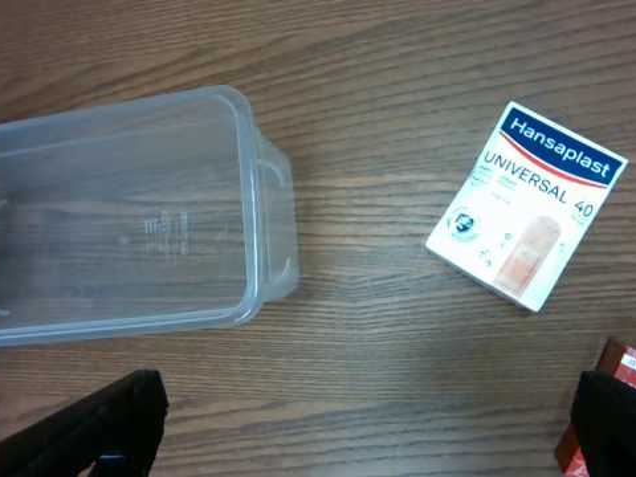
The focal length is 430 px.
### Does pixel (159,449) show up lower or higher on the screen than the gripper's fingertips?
Lower

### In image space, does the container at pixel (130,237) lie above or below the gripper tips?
Above

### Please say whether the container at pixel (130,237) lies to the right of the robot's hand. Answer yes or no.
No

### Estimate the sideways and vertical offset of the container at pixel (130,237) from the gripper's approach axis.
7.6in to the left and 3.0in down

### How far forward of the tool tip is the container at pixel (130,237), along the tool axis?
Around 9.8in

